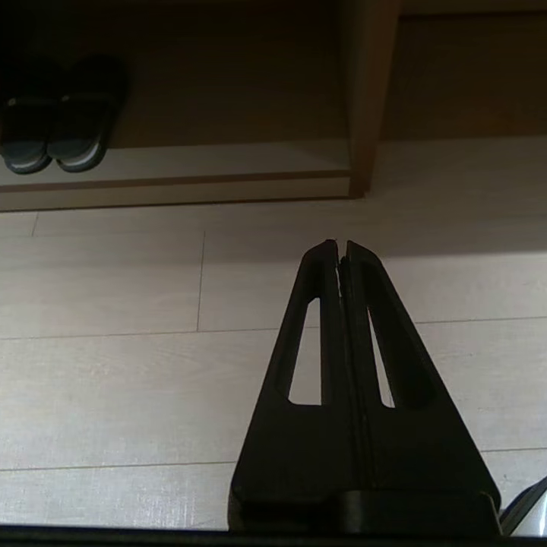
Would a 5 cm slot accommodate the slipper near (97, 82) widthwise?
No
